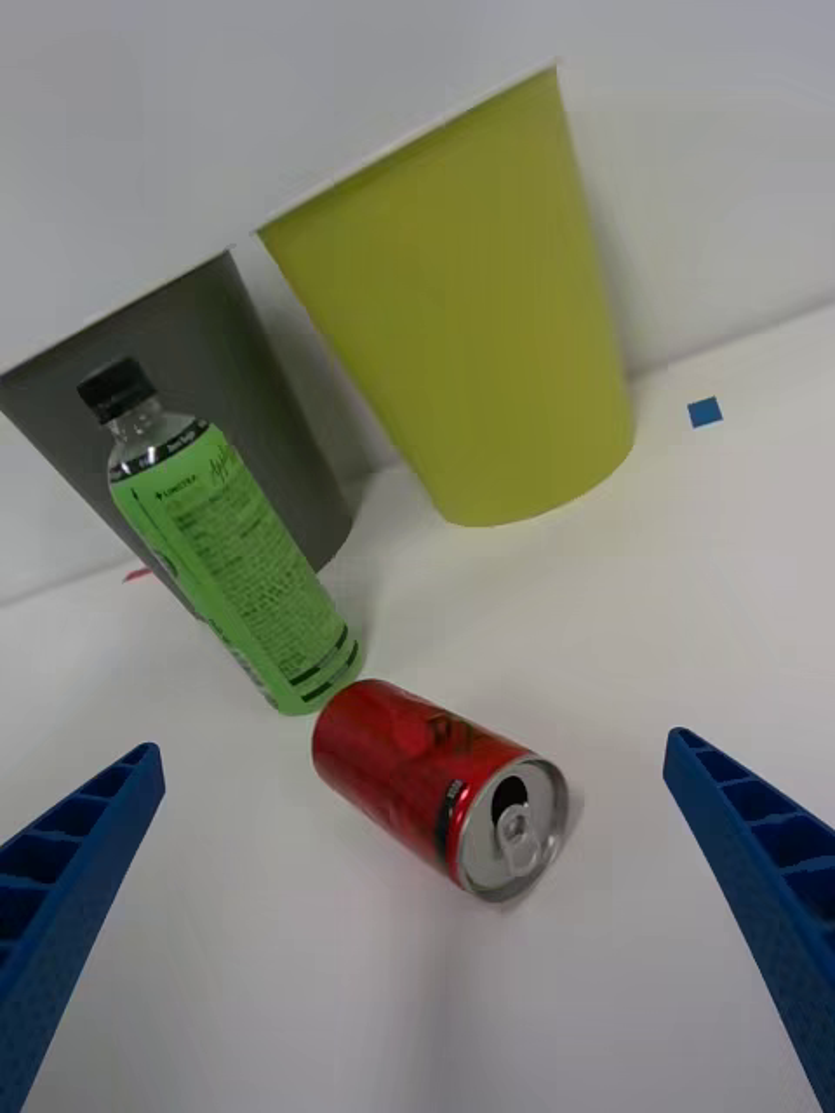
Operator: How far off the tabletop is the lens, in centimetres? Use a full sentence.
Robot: The lens's height over the tabletop is 22.3cm.
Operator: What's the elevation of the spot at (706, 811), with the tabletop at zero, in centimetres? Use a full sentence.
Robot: Measured up from the tabletop, the spot at (706, 811) is at 10.5cm.
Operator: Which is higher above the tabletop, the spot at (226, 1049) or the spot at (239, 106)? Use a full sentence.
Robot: The one that's higher is the spot at (239, 106).
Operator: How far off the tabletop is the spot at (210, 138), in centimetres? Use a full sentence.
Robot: Measured up from the tabletop, the spot at (210, 138) is at 30.0cm.
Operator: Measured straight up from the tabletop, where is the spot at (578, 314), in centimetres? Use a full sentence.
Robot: Relative to the tabletop, the height of the spot at (578, 314) is 10.7cm.
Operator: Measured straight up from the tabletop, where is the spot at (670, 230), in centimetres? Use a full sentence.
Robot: Relative to the tabletop, the height of the spot at (670, 230) is 10.0cm.
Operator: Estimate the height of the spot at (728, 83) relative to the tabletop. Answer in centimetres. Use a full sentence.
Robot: Measured up from the tabletop, the spot at (728, 83) is at 17.2cm.
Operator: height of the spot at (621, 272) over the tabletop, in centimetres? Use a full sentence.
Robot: Measured up from the tabletop, the spot at (621, 272) is at 8.5cm.
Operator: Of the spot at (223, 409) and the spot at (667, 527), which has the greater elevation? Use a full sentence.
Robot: Of the spot at (223, 409) and the spot at (667, 527), the spot at (223, 409) is higher.
